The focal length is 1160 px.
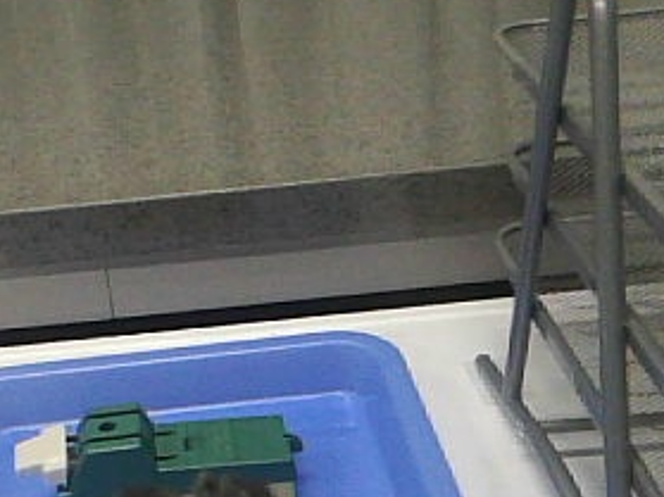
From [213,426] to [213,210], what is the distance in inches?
6.94

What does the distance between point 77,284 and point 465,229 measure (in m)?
0.250

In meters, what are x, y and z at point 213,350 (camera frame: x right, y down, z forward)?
(-0.069, 0.059, 0.670)

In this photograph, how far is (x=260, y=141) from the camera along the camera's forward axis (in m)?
0.796

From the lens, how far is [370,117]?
828mm

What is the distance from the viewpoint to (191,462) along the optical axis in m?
0.567

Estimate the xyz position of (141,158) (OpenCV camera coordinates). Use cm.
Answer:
(-12.8, -6.1, 78.2)

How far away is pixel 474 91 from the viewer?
86.6 cm

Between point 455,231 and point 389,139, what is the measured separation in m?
0.080

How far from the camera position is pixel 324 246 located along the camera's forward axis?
2.455ft

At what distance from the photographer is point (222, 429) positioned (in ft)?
1.944

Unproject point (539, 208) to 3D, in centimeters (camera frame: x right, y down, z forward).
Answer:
(9.5, -1.8, 56.1)

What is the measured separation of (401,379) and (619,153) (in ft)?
0.726

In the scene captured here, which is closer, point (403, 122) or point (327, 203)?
point (327, 203)

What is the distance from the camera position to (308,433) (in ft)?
2.100

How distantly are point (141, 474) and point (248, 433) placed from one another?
2.37 inches

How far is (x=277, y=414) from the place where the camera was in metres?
0.603

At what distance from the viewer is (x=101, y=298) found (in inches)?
29.48

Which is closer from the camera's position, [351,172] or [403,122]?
[351,172]

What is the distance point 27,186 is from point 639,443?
1.323 feet
